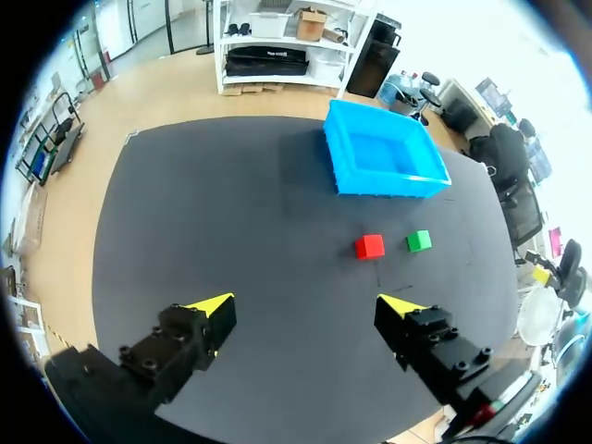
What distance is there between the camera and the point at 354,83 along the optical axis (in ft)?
4.965

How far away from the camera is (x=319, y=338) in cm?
23.1

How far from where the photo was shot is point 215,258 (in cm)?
24.3

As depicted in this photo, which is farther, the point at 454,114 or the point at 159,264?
the point at 454,114

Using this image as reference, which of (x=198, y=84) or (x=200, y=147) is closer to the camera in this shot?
(x=200, y=147)

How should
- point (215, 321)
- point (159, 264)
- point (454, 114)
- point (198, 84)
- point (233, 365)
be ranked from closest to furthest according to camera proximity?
point (215, 321)
point (233, 365)
point (159, 264)
point (198, 84)
point (454, 114)

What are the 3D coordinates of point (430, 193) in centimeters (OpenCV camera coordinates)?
(25.4, -6.6, 33.1)

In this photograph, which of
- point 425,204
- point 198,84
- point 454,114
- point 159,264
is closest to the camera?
point 159,264

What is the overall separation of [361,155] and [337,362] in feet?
1.155

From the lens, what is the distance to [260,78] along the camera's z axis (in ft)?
4.135

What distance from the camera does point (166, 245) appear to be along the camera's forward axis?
0.229m

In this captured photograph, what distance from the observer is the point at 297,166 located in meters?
0.316

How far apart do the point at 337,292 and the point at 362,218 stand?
12.4 cm

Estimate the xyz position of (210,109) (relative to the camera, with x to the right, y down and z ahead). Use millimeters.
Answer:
(-750, -928, 1213)

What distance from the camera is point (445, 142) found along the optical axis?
68.42 inches

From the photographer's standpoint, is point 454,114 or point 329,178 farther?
point 454,114

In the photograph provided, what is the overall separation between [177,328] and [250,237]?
0.673 ft

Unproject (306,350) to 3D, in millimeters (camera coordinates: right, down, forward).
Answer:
(2, 165, 223)

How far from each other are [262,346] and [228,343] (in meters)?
0.045

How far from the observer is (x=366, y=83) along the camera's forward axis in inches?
59.08

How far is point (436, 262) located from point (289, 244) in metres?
0.275

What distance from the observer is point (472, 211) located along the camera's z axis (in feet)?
1.269

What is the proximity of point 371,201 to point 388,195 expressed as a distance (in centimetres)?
4.1
